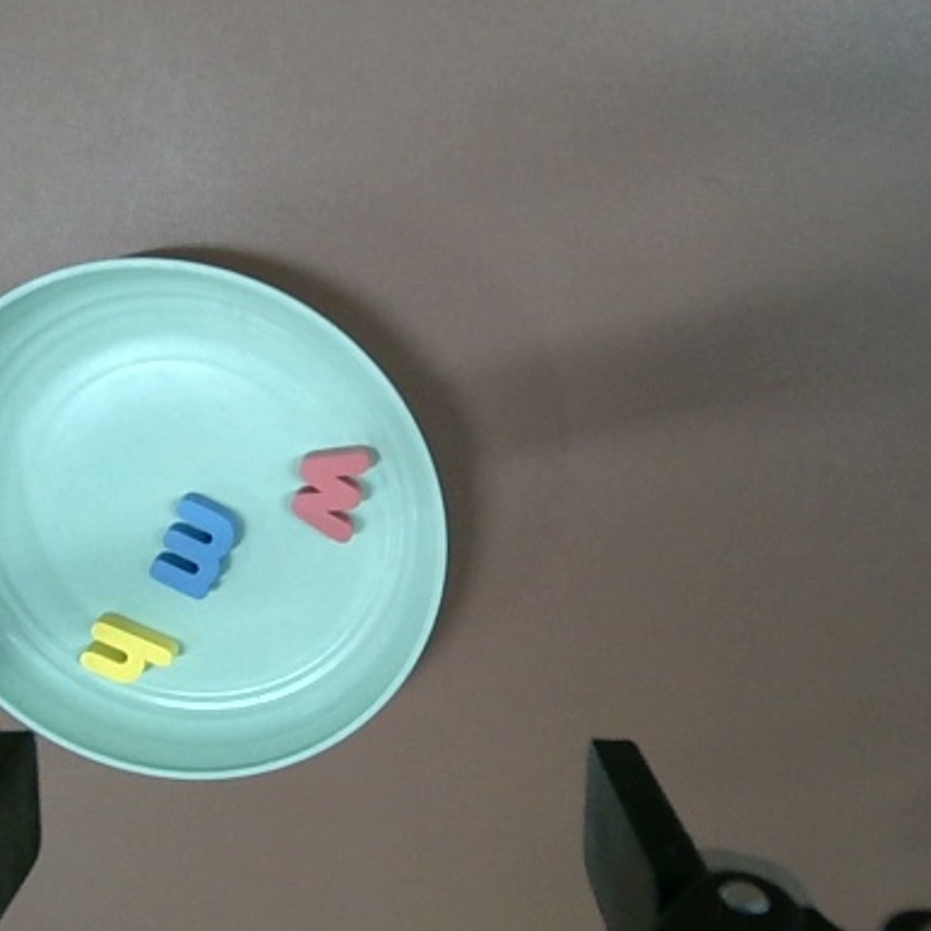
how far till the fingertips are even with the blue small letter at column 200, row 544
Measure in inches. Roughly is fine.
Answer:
7
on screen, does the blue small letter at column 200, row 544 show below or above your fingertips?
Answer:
above
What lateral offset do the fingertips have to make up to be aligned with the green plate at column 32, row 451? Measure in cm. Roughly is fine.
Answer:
12 to the left
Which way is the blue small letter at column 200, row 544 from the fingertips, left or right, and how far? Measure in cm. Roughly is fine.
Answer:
5 to the left
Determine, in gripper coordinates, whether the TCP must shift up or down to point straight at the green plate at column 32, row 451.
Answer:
up
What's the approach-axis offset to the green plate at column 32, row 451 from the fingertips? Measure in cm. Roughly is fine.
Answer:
19
